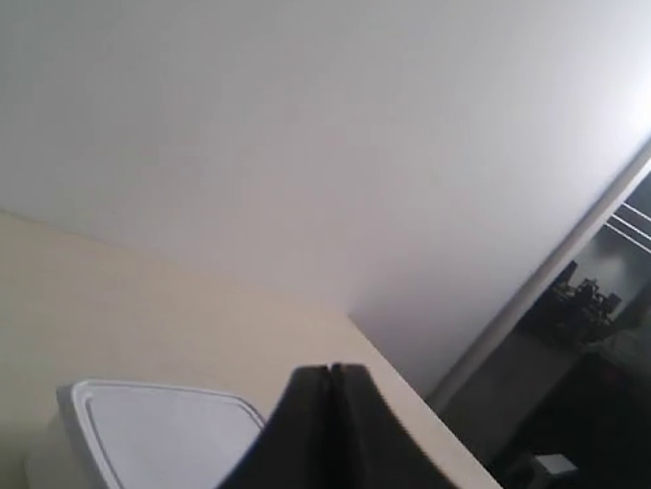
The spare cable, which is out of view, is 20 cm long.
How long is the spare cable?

The spare cable is 20 cm long.

please estimate depth for point column 82, row 187
(Unit: inches) Number only.

28.4

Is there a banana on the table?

No, there isn't.

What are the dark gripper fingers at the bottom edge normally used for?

Gripping and picking up objects

Find the depth of the spot at column 586, row 232. (Unit: inches) Number only.

58.4

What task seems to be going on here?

Possibly reaching towards a pale object with a rounded-corner top

